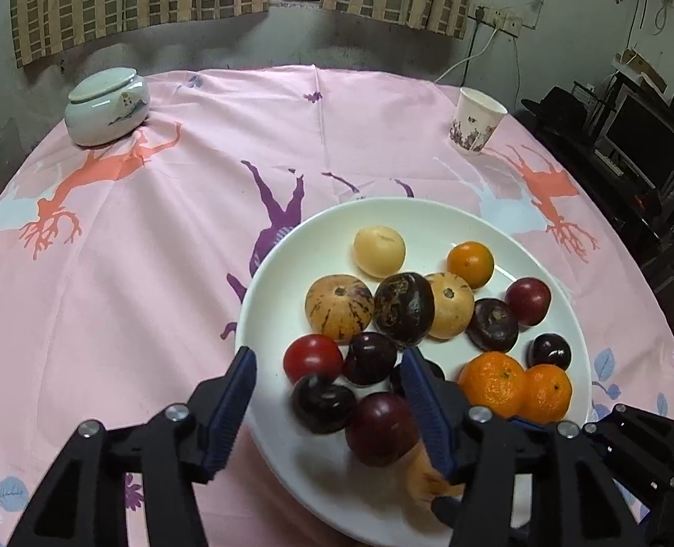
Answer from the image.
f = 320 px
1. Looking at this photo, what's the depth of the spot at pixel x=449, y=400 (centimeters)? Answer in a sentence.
Measured from the camera, the spot at pixel x=449, y=400 is 8.6 centimeters away.
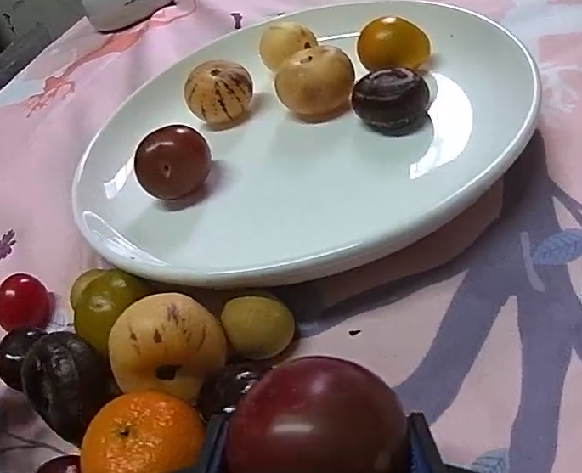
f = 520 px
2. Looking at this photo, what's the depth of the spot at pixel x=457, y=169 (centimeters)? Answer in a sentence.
Measured from the camera, the spot at pixel x=457, y=169 is 22.8 centimeters away.
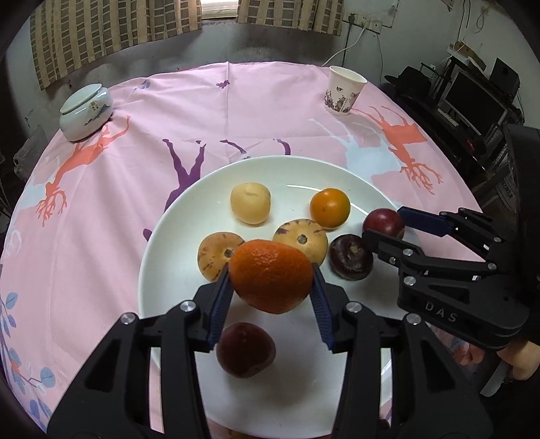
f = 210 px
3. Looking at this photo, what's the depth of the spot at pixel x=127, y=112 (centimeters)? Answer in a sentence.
Measured from the camera, the spot at pixel x=127, y=112 is 31.2 centimeters away.
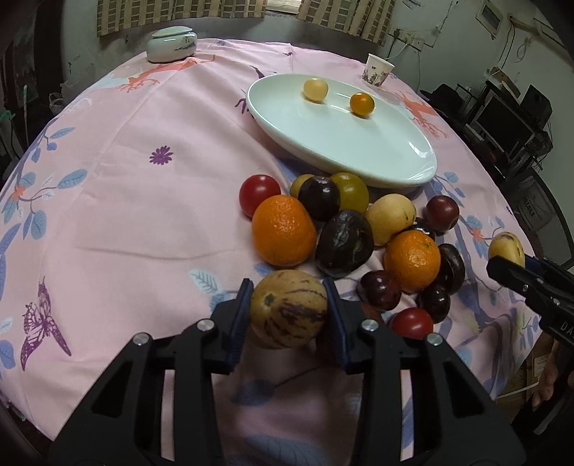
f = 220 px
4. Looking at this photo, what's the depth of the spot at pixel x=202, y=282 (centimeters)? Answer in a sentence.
Measured from the camera, the spot at pixel x=202, y=282 is 13.2 centimeters away.
